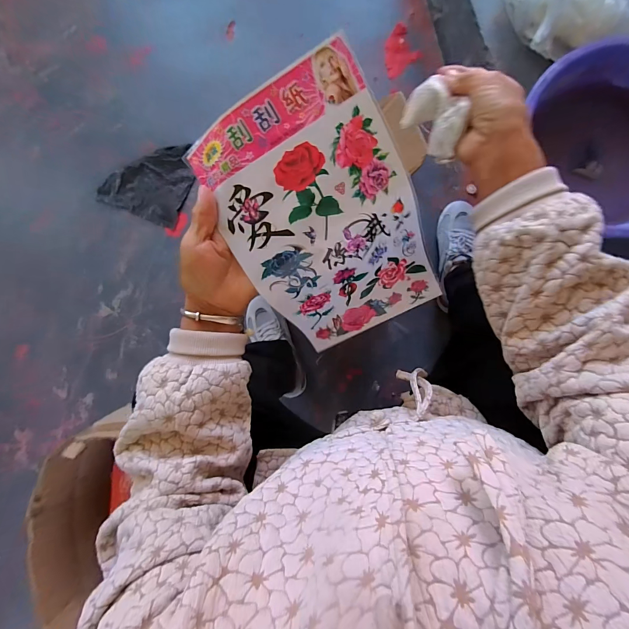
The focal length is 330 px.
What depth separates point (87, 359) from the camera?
87.6cm

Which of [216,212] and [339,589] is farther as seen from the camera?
[216,212]

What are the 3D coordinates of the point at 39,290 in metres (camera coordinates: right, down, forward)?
(-0.729, -0.068, 0.898)

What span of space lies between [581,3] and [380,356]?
691mm

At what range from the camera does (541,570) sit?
14.4 centimetres

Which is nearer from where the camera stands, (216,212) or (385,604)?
(385,604)

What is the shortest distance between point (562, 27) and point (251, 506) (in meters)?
0.78

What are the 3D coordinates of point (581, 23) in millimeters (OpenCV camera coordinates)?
(418, -456, 480)

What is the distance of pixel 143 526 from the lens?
9.78 inches

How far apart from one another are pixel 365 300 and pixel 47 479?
63.6 centimetres

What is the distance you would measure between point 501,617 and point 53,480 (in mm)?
740

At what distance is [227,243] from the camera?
301mm

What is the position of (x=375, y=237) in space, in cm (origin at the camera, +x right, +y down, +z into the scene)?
(6.0, -7.5, 31.2)

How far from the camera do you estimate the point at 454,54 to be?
0.69 metres

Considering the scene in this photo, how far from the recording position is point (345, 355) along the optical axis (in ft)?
2.55

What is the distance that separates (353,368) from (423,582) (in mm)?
617

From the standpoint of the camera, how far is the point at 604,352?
0.767ft

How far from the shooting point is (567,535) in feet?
0.49

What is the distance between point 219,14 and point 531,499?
1246mm

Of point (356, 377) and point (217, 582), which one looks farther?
point (356, 377)

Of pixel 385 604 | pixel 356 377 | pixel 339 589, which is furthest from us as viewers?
pixel 356 377

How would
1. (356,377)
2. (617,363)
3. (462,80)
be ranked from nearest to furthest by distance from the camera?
(617,363)
(462,80)
(356,377)

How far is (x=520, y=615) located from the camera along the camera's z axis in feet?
0.41
